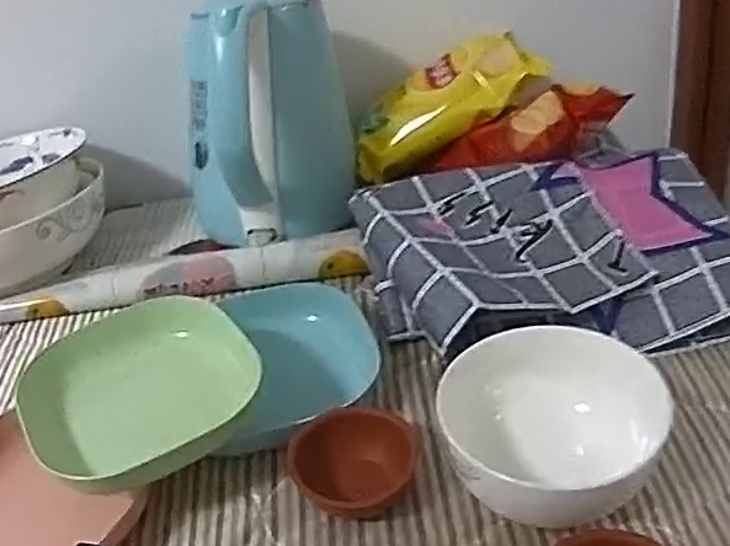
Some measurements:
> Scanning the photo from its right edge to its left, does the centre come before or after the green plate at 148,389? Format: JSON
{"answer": "before"}
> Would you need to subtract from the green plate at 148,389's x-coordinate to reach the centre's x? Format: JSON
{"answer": "no"}
